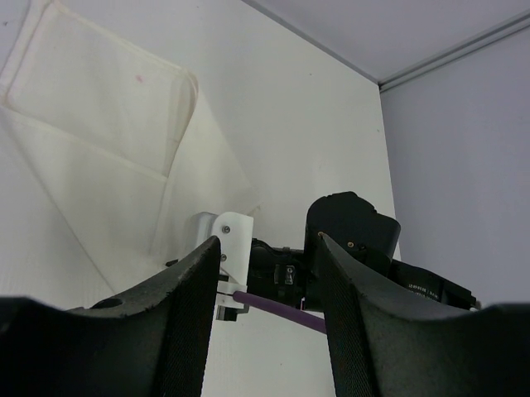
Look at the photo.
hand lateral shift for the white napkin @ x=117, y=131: left by 17.7 centimetres
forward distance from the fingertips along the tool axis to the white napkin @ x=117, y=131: 22.3 centimetres
